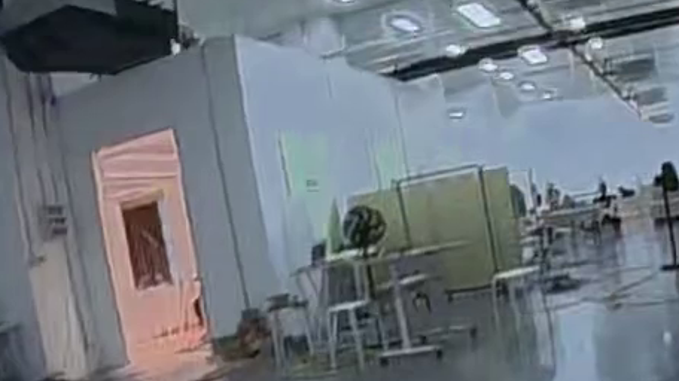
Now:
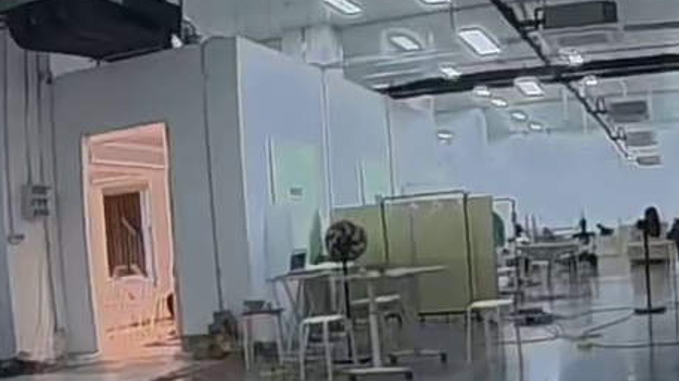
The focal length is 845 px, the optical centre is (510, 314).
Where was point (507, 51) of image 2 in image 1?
[508, 21]
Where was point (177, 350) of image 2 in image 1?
[209, 353]
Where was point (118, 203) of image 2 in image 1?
[136, 215]
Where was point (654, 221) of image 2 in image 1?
[672, 176]
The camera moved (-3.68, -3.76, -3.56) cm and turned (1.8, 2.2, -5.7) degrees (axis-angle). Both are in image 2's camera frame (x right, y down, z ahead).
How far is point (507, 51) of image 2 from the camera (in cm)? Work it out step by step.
Match in image 1: (508, 21)
Lens distortion: too large to triangulate
Depth ≈ 762.9 cm
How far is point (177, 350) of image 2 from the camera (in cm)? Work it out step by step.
Match in image 1: (209, 353)
Lens distortion: too large to triangulate
Depth ≈ 747.8 cm
